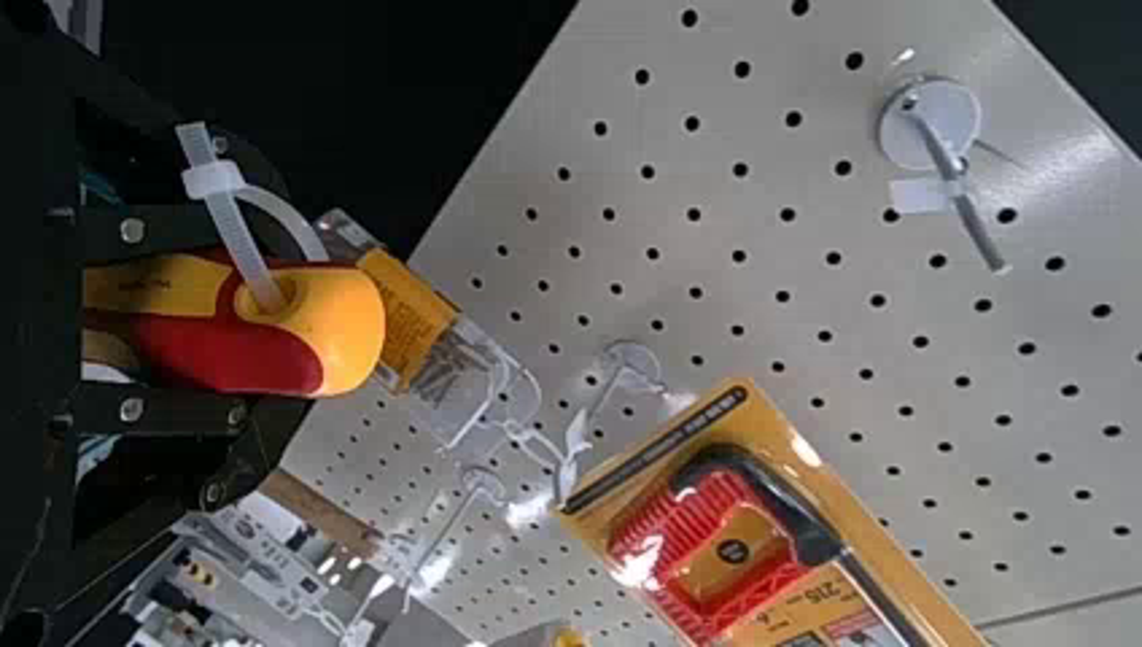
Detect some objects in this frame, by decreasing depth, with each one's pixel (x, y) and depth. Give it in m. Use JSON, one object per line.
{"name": "white pegboard hook", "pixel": [478, 481], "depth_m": 0.416}
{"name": "white pegboard hook", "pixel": [634, 367], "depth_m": 0.323}
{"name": "yellow packaged tool", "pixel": [728, 521], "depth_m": 0.262}
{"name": "white pegboard", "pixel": [701, 181], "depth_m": 0.260}
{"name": "yellow packaged tool", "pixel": [448, 373], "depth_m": 0.234}
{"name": "white pegboard hook", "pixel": [933, 122], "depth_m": 0.218}

